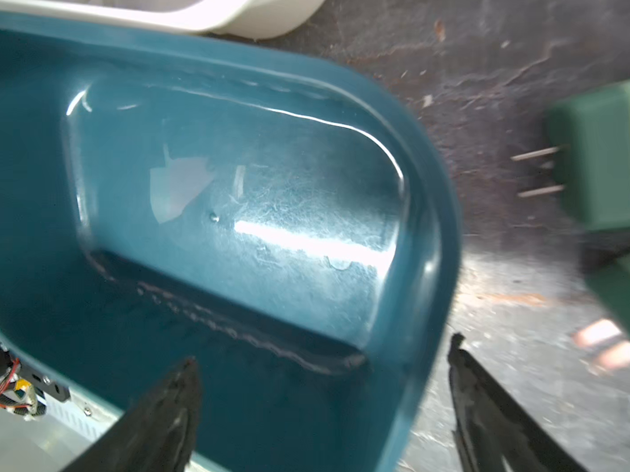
Prompt: Does the dark teal rounded plastic tub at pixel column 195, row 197 lie closer than 280 millimeters to the tips of the claw?
Response: Yes.

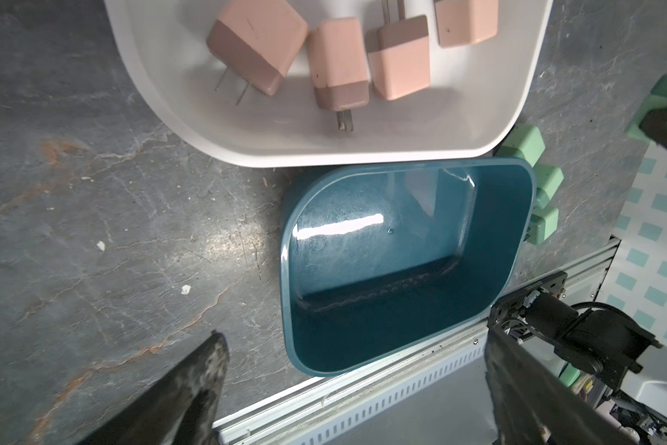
Prompt: Does the mint green plug at pixel column 550, row 176 lie closer than 140 millimeters to the tips of the claw?
Response: No.

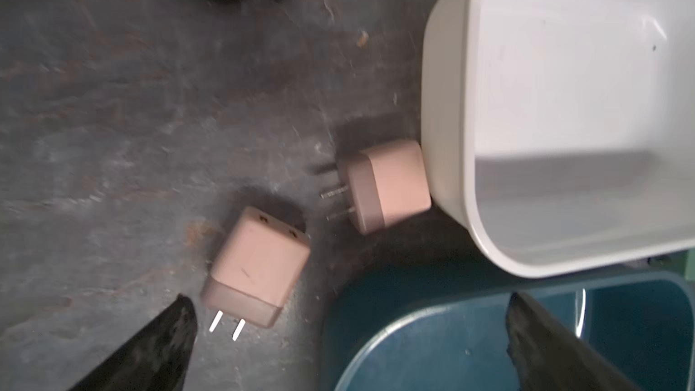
Prompt: Does the dark teal storage box at pixel column 417, row 366 lie closer than 100 millimeters to the tips of the claw?
Response: No.

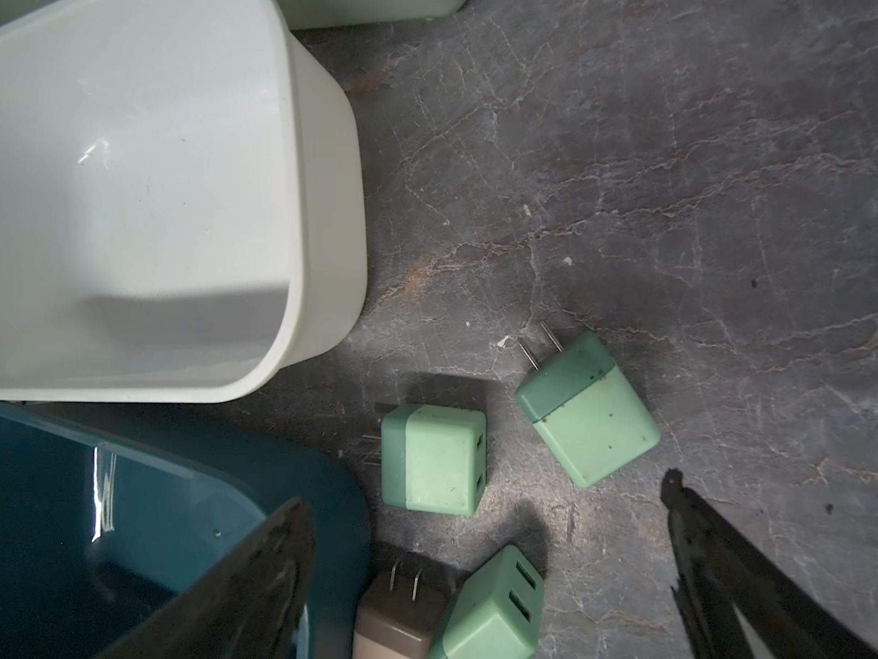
Prompt: Does the white tub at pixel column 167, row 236 lie closer than 110 millimeters to the tips of the claw?
Response: No.

